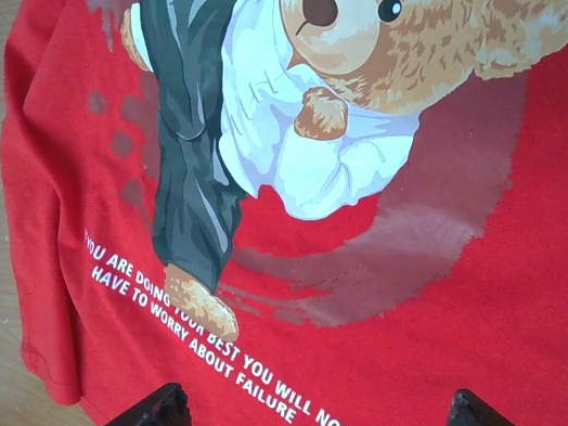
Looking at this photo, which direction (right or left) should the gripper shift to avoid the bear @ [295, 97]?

right

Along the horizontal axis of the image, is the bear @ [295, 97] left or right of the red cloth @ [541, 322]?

left

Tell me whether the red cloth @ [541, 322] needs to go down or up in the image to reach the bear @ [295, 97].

up

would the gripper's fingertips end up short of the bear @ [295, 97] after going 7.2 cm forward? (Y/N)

Y

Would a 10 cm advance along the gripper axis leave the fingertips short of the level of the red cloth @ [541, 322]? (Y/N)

N

